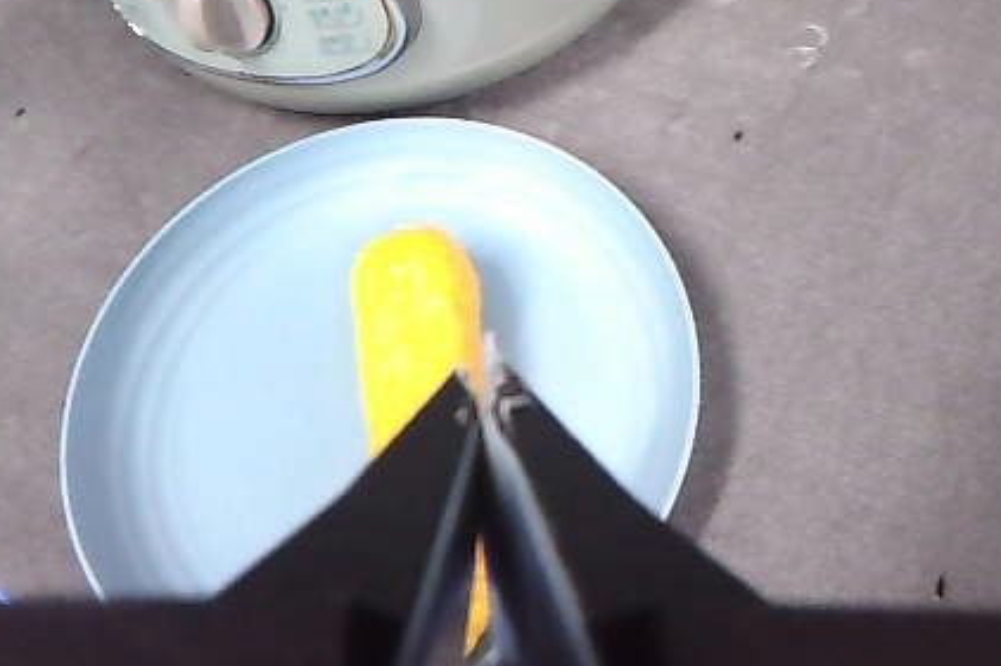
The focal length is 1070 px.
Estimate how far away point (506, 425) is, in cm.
11.2
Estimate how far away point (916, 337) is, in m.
0.336
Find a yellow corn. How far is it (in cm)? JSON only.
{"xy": [413, 285], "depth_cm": 32.8}
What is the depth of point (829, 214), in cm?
36.7
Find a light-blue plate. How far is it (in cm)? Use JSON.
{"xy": [214, 430], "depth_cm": 35.3}
